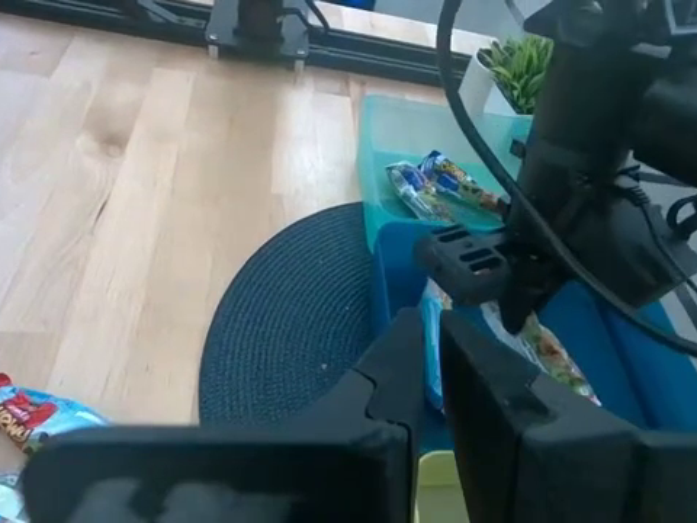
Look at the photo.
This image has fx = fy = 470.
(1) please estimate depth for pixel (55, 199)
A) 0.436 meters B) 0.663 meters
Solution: A
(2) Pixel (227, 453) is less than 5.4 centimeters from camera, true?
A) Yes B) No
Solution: A
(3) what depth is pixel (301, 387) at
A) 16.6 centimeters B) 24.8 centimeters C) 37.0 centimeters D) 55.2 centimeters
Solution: C
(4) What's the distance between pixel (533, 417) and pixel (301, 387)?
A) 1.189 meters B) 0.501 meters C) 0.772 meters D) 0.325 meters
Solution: D
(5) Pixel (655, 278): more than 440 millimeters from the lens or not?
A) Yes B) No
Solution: B
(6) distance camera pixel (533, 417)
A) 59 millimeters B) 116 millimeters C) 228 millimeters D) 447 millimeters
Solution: A
